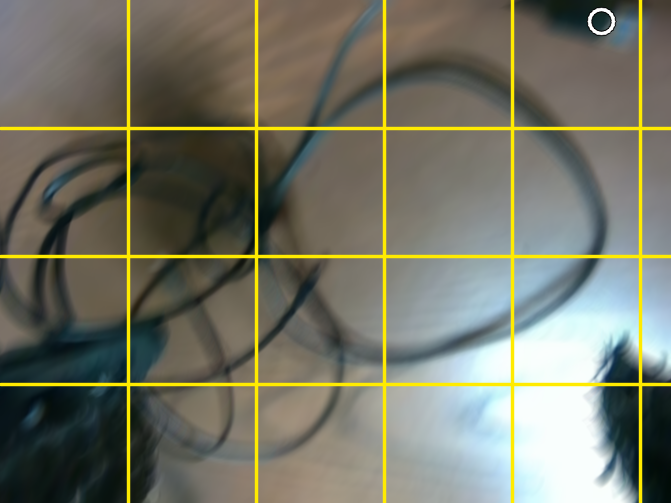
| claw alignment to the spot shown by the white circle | Right 10.9 centimetres and up 8.1 centimetres. |
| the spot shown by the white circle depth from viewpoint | 20.3 centimetres. |
